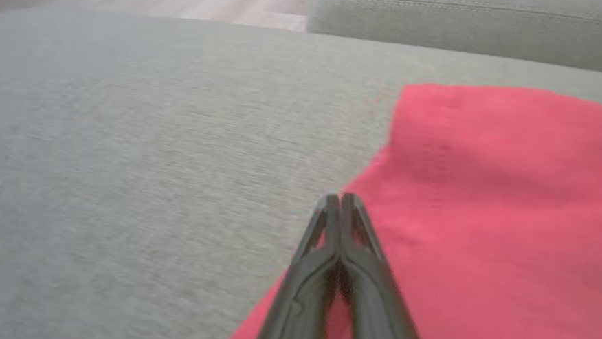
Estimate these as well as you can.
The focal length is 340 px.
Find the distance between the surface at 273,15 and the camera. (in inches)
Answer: Roughly 46.2 inches.
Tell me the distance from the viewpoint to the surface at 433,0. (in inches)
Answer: Looks like 15.1 inches.
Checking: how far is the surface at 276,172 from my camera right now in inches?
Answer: About 6.0 inches from the camera.
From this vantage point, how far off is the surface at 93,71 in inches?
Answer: Maybe 9.6 inches.
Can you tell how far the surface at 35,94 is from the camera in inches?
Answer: About 9.0 inches.
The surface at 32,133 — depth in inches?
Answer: The surface at 32,133 sits about 7.8 inches away.
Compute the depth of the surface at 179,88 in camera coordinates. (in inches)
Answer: I'd estimate 8.5 inches.
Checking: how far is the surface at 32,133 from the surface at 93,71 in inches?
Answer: roughly 2.6 inches
